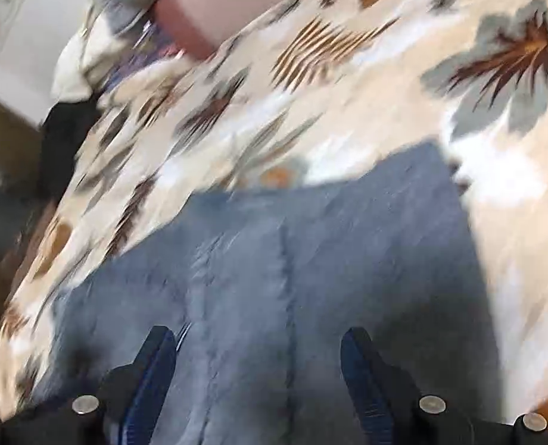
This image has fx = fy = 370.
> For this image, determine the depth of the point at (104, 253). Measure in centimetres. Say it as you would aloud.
Forty-seven centimetres
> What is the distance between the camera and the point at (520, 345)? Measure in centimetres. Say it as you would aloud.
Fourteen centimetres
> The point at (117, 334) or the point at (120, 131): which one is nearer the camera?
The point at (117, 334)
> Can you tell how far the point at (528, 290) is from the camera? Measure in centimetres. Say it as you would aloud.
Fifteen centimetres
